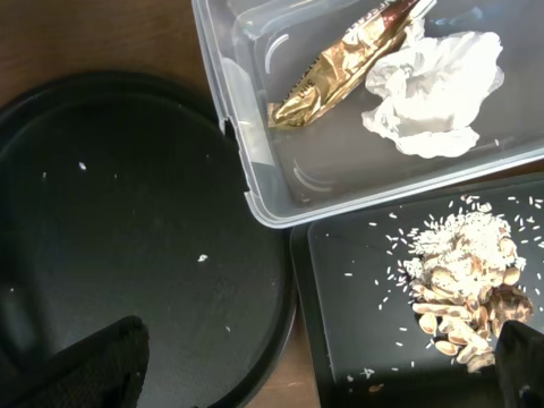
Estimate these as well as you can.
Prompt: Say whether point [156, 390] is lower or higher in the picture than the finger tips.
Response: lower

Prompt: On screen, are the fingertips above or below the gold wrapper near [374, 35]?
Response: below

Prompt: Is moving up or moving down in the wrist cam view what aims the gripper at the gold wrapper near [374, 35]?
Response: up

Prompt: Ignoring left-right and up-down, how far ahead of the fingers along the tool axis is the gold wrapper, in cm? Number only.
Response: 26.0

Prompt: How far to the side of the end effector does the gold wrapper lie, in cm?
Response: 4.3 right

